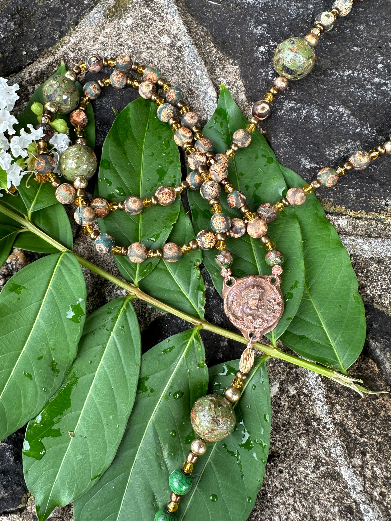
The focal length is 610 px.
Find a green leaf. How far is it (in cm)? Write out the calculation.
Location: (256, 191)
Edges: (221, 86), (283, 330)
Apparent size = sqrt((283 - 221)**2 + (330 - 86)**2) = 252 px
Real size ~ 10.4 cm
Depth = focal length * real size / apparent size = 610 * 10.4 / 252 = 25.2 cm
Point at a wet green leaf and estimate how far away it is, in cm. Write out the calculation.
Location: (325, 292)
Edges: (299, 176), (337, 369)
Apparent size = sqrt((337 - 299)**2 + (369 - 176)**2) = 197 px
Real size ~ 7.9 cm
Depth = focal length * real size / apparent size = 610 * 7.9 / 197 = 24.5 cm
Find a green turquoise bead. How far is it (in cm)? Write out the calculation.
Location: (294, 58)
Edges: (277, 72), (311, 45)
Apparent size = sqrt((311 - 277)**2 + (72 - 45)**2) = 43 px
Real size ~ 1.8 cm
Depth = focal length * real size / apparent size = 610 * 1.8 / 43 = 25.5 cm
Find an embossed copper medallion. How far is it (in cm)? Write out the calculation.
Location: (253, 302)
Edges: (228, 275), (275, 327)
Apparent size = sqrt((275 - 228)**2 + (327 - 275)**2) = 70 px
Real size ~ 2.7 cm
Depth = focal length * real size / apparent size = 610 * 2.7 / 70 = 23.5 cm
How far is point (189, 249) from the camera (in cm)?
24.5
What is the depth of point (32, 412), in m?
0.230
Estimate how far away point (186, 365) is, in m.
0.240
